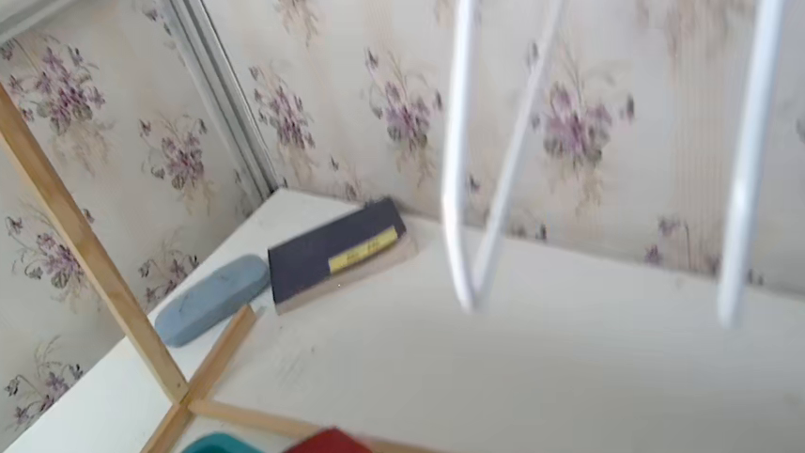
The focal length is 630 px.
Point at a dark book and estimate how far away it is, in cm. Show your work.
Location: (336, 252)
Opposite edges: (271, 282), (404, 223)
Span in the image = √((404 - 271)² + (282 - 223)²) = 145 px
Real span ≈ 18.3 cm
Distance from the camera = focal length × real span / span in the image = 630 × 18.3 / 145 = 79.5 cm
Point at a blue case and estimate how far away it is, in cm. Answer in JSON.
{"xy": [230, 288], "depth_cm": 81.7}
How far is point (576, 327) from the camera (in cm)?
59.9
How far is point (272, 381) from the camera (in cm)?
69.5
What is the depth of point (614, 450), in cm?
49.6
